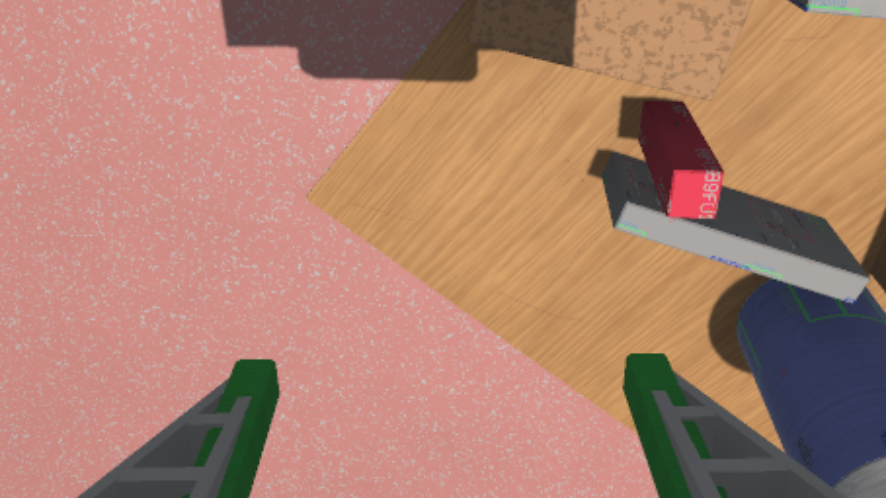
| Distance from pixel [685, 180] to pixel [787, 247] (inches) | 3 |
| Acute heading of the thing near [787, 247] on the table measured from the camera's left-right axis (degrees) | 17 |
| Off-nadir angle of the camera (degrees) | 32 |
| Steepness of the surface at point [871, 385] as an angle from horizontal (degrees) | 90 |
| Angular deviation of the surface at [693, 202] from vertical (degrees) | 90 |
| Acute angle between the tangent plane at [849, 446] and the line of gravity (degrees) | 0 |
